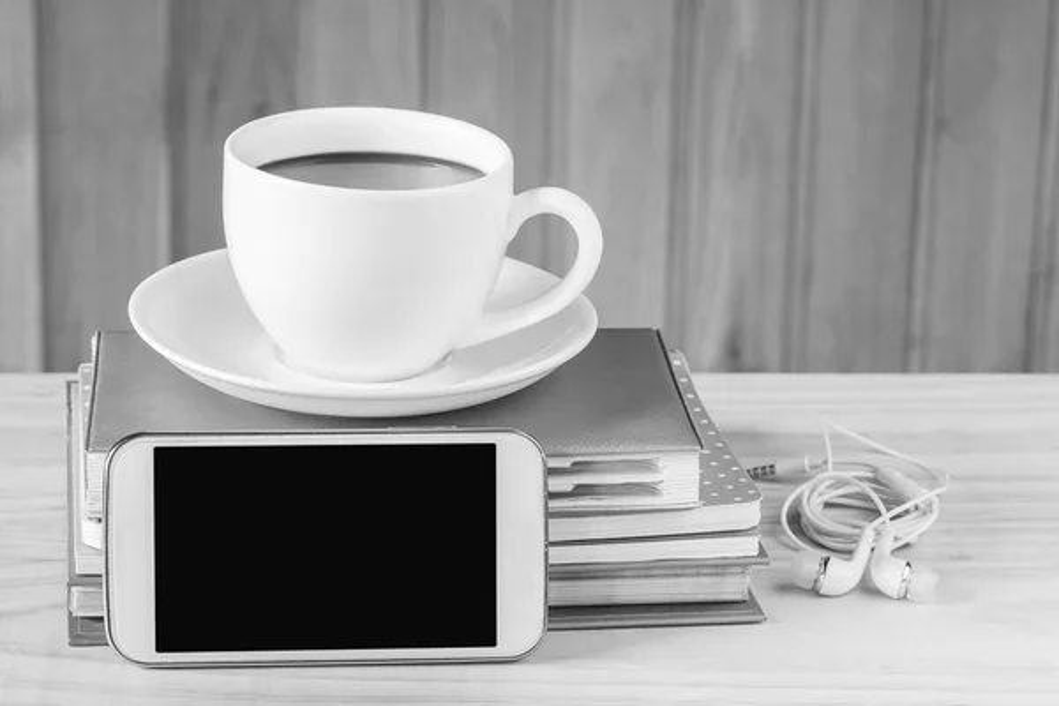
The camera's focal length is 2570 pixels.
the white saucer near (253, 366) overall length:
14.6 centimetres.
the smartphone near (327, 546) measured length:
13.3 centimetres.
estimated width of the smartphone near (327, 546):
6.9 centimetres.
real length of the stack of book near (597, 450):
22.1 centimetres.
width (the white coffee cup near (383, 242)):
8.6 centimetres.
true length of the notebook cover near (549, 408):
19.2 centimetres.
